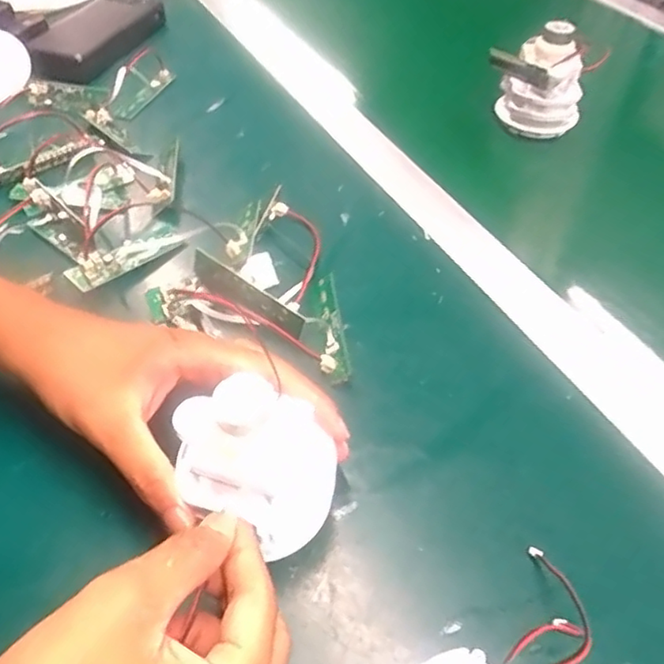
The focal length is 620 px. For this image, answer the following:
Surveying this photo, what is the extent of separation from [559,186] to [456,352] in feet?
0.984

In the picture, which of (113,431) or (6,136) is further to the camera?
(6,136)

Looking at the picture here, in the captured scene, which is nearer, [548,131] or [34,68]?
[548,131]

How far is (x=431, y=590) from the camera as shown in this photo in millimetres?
278

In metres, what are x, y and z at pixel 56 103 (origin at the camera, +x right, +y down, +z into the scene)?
(-0.237, -0.196, 0.531)

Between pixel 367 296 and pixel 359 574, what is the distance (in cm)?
17.3

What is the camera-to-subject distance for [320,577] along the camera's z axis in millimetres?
281

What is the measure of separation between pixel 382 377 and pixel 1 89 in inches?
17.25

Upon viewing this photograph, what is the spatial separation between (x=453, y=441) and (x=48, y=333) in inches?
8.25

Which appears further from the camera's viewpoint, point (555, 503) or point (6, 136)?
point (6, 136)

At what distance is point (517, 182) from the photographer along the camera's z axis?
606mm

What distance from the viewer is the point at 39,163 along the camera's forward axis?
0.463 m

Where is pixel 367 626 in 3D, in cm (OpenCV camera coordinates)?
(1.5, 12.8, 26.8)

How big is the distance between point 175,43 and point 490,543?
0.564m

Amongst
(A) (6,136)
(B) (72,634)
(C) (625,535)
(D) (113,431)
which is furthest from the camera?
(A) (6,136)

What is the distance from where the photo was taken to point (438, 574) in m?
0.283

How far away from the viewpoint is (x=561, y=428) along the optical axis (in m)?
0.325

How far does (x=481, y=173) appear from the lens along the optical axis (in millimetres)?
651

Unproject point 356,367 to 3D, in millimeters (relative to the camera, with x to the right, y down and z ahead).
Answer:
(14, 21, 356)

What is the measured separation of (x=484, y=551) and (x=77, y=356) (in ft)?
0.692

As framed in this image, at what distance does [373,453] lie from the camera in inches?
12.74

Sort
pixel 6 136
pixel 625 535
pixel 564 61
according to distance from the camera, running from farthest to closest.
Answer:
pixel 6 136 > pixel 564 61 > pixel 625 535

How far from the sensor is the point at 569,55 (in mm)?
440
